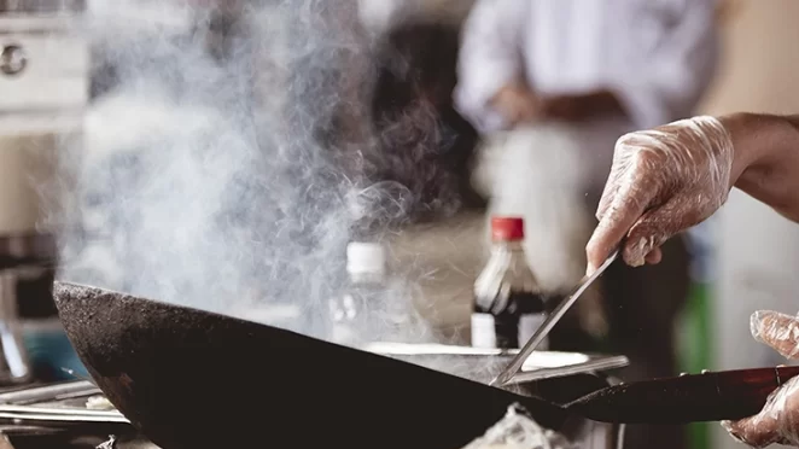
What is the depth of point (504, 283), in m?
1.948
